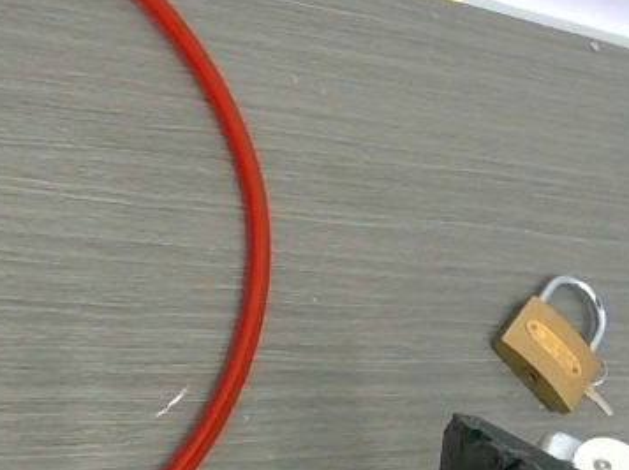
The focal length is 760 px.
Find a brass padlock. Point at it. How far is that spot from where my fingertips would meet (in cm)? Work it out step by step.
Where the fingertips would meet: pixel (212, 428), depth ≈ 14.9 cm
Brass padlock: pixel (543, 349), depth ≈ 49.8 cm
Ahead = object depth - fingertip depth = 49.8 - 14.9 = 34.9 cm
Right of the fingertips ≈ 20.9 cm
Down from the fingertips ≈ -0.9 cm
Distance = √(ahead² + right² + down²) = √(34.9² + 20.9² + (-0.9)²) = 40.7 cm
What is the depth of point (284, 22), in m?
0.523
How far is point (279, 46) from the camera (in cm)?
51.4
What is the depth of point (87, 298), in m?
0.402
